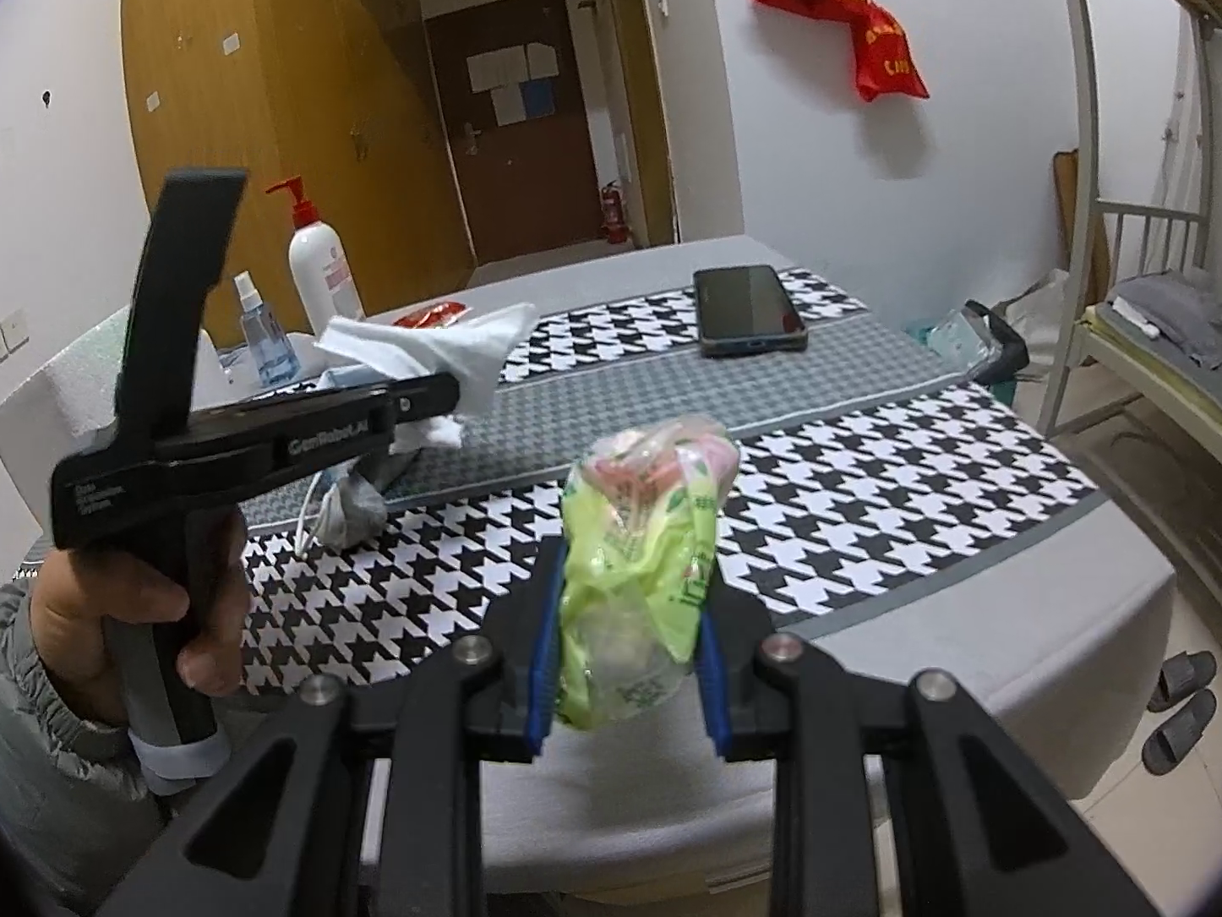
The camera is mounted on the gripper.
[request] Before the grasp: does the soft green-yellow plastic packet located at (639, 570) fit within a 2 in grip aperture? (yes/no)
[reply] yes
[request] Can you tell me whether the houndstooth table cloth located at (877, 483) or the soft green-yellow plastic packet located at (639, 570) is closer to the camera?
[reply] the soft green-yellow plastic packet
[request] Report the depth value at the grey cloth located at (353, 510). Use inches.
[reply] 9.4 in
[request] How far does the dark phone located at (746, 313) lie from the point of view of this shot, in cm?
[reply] 38.1 cm
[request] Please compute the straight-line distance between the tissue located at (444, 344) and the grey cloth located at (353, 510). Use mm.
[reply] 101 mm
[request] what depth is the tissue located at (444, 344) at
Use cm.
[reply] 22.8 cm
